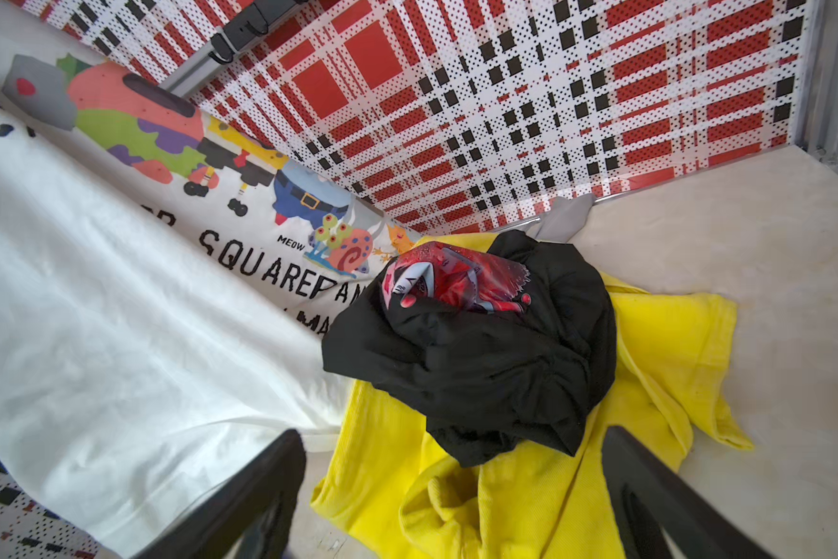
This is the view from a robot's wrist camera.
The bright yellow garment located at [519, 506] lies roughly 179 mm from the fingertips.
